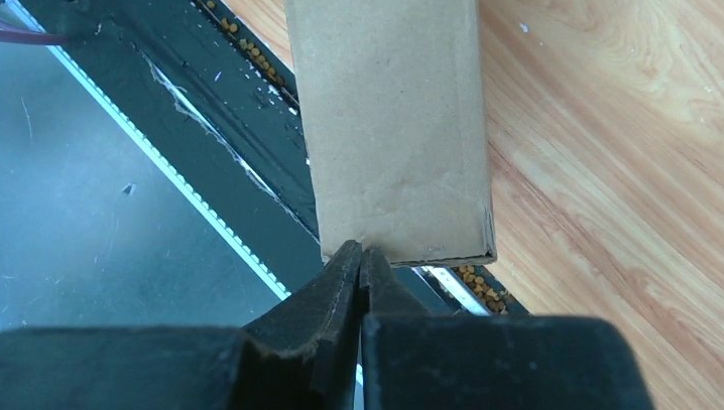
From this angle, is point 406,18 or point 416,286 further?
point 416,286

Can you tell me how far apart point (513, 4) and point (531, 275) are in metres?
0.193

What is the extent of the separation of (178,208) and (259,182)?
87mm

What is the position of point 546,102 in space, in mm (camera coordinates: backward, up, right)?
(-291, 71, 127)

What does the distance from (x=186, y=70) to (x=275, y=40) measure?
0.086 m

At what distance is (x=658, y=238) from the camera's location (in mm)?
289

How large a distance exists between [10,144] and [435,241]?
1.545 feet

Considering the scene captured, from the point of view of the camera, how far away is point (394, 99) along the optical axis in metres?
0.139

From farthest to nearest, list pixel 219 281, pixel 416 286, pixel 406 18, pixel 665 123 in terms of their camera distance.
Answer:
pixel 219 281
pixel 416 286
pixel 665 123
pixel 406 18

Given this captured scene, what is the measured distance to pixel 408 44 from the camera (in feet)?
0.445

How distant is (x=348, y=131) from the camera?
144mm

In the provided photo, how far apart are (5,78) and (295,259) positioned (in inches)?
12.97

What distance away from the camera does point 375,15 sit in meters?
0.137

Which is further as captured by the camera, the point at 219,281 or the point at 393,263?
the point at 219,281

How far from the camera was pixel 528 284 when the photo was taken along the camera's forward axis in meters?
0.321

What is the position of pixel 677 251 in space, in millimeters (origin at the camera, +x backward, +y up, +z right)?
(-287, -32, 217)

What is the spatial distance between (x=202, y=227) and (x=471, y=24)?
0.321m

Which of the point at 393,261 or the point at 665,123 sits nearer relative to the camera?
the point at 393,261

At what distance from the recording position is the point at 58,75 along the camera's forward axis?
39.8 centimetres

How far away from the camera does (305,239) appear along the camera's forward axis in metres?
0.363

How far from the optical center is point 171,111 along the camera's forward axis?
0.373 metres

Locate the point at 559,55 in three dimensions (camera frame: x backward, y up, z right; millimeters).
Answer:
(-282, 100, 132)

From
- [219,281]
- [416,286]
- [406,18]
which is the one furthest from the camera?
[219,281]
